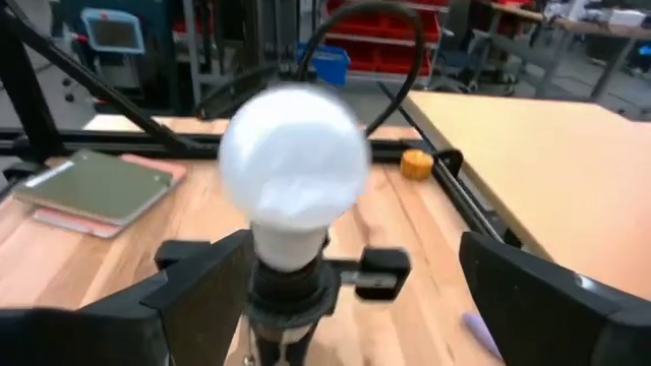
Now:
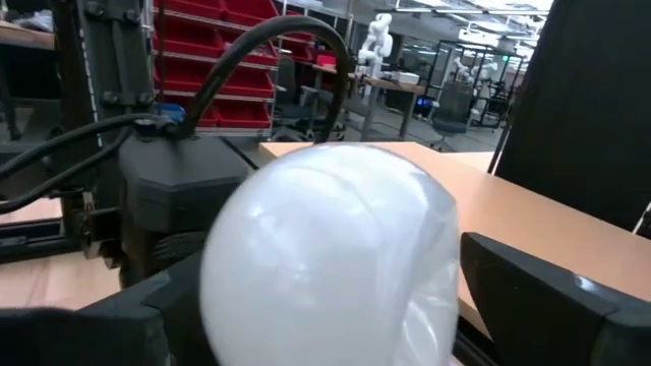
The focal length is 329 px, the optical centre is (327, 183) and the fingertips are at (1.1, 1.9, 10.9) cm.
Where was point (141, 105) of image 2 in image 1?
[288, 54]
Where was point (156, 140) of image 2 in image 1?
[288, 83]
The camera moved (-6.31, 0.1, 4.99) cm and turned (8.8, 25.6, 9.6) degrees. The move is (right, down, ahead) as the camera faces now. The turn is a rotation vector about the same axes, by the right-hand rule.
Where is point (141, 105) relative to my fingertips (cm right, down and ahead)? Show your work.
Match in image 1: (288, 54)
Lens distortion: small
With the camera's turn undone = (288, 54) rotated by (-8.8, -25.6, -9.6) degrees = (104, 115)
Disparity in x = 104 - 141 = -37 px
Pixels from centre = 104 - 327 = -223 px
Depth = (focal length · move right - pixels from centre · move ahead) / disparity = (329 · (-6.31) - (-223) · 4.99) / (-37) = (-2075.99 - (-1112.77)) / (-37) = -963.22 / (-37) = 26.0 cm
Right of the camera ≈ -14.9 cm
Down from the camera ≈ -6.3 cm
Offset = (right, down, depth) - fingertips = (-14.9, -6.3, 26.0) - (1.1, 1.9, 10.9) = (-16.0, -8.2, 15.1) cm
Between the fingers? no
